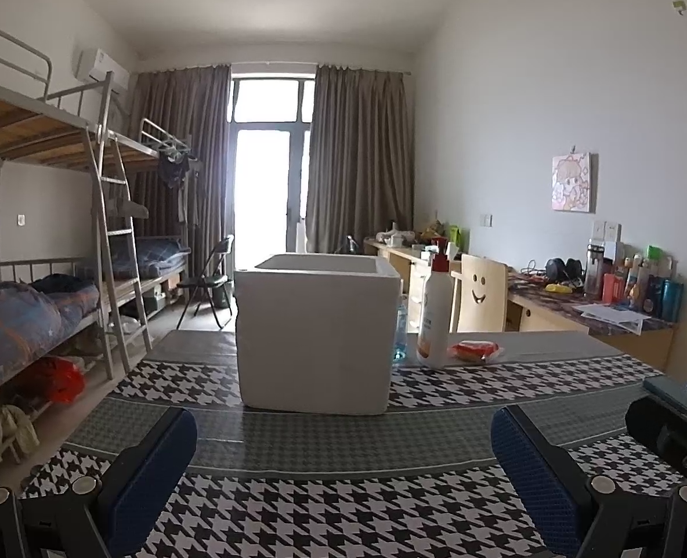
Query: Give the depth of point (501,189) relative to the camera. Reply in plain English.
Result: About 2.20m from the camera.
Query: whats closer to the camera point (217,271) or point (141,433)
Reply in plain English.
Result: Point (141,433) is closest.
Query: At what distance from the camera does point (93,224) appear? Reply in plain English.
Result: Its depth is about 1.63m.
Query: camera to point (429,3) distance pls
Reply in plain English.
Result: 2.61m.
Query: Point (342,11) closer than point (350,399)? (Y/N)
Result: N
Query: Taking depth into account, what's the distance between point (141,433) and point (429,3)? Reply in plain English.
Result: Straight line: 3.79m.
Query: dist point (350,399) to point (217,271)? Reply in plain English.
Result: It's about 3.29m.
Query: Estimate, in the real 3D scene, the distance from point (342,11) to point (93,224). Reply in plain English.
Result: I'd say 3.05m.
